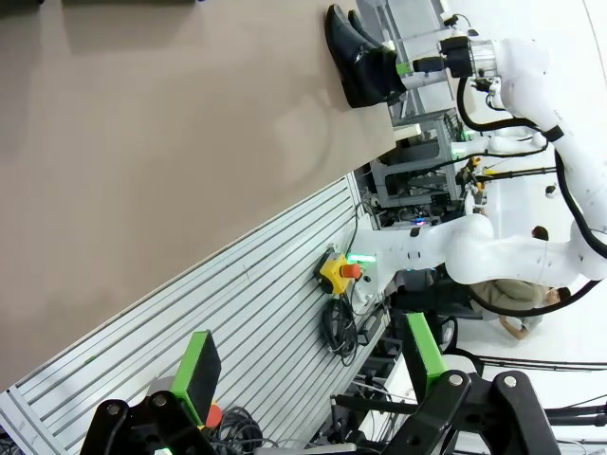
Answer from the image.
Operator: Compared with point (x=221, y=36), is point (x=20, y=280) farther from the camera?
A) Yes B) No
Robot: B
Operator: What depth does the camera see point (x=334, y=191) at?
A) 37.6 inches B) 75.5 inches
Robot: A
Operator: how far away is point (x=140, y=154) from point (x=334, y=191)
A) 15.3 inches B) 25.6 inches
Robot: B
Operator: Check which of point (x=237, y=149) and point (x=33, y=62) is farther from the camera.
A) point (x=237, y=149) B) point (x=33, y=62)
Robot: A
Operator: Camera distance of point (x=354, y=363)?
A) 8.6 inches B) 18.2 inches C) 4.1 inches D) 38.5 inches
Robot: D
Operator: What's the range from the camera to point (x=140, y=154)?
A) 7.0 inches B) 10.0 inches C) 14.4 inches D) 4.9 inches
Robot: C
